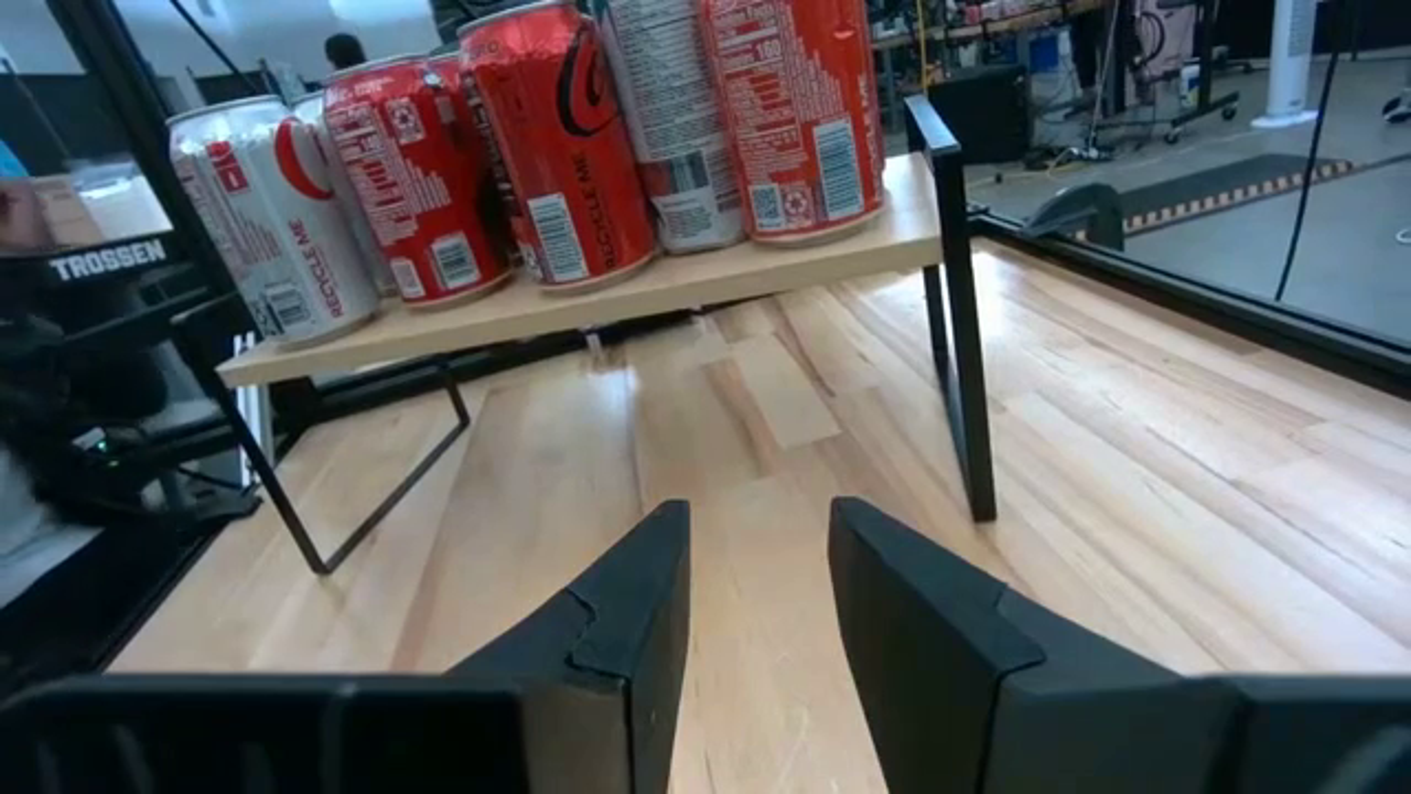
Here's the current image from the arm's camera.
Query: Which way must the silver Diet Coke can at <248, 162> move to reach the red Coca-Cola can at <536, 76>, left or right?
Result: right
Query: With the gripper camera view in mind, would the silver Diet Coke can at <248, 162> be narrower than 0.09 meters? True or false?
Result: True.
